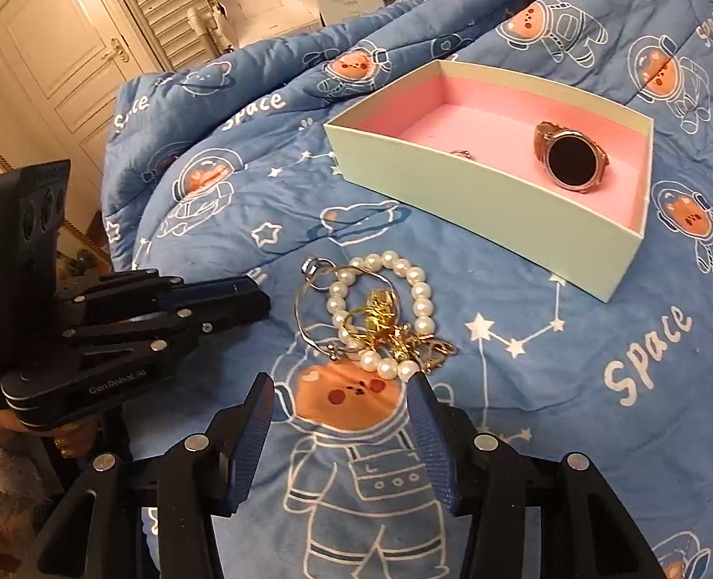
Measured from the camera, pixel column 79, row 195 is 1662 millimetres away.
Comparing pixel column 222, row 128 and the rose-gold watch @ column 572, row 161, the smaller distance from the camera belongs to the rose-gold watch @ column 572, row 161.
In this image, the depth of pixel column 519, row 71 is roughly 246 millimetres.
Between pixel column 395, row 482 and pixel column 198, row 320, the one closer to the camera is pixel column 395, row 482.
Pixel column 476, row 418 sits 120 millimetres from the camera.
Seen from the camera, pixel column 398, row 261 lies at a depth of 172 millimetres.
